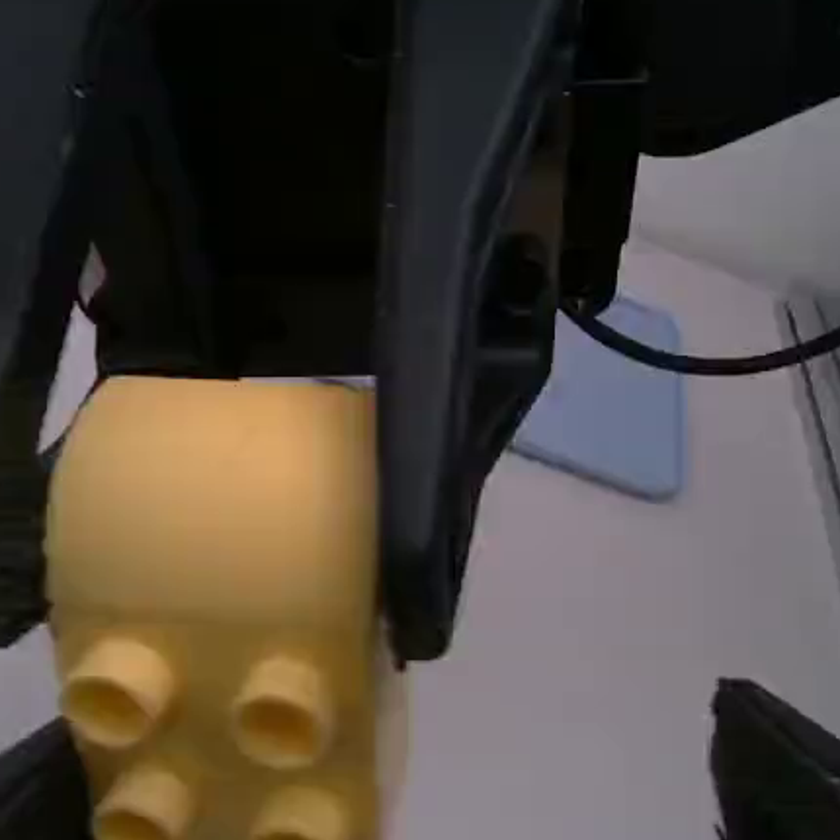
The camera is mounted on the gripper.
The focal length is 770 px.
(1) Find how much the yellow block at <231, 700> is above or below the end effector axis, per the wrist camera. I need it in centimetres.
Solution: up 2.2
(2) Lateral shift needed to align the end effector with the yellow block at <231, 700> (centimetres)?
Solution: left 1.8
